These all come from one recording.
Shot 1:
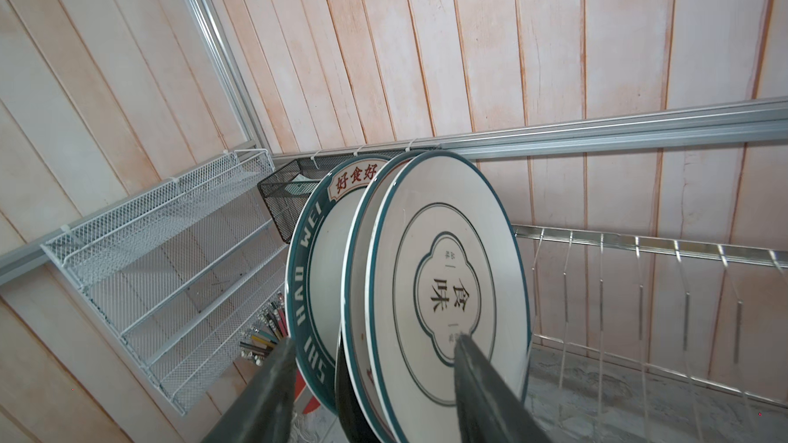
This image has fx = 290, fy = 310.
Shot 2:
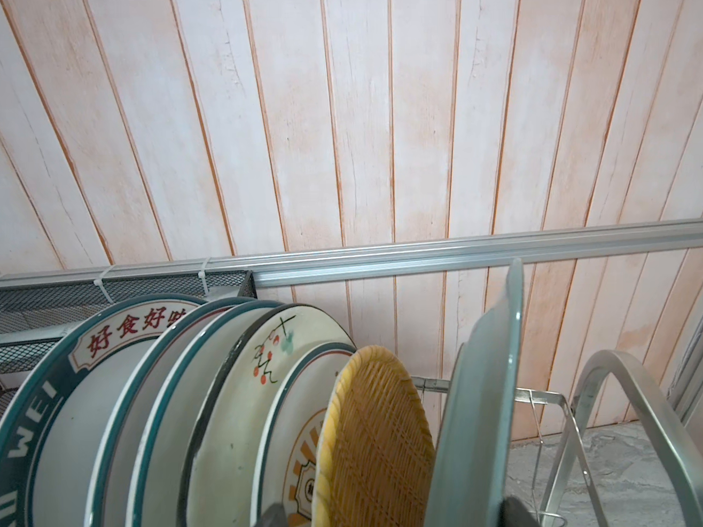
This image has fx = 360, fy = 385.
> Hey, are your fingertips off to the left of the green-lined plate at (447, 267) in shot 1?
Yes
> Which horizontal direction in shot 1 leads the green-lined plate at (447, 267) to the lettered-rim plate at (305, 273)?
Left
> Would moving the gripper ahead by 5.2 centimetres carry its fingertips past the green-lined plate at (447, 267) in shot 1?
No
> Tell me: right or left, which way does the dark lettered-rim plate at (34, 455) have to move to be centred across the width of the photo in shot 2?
Right
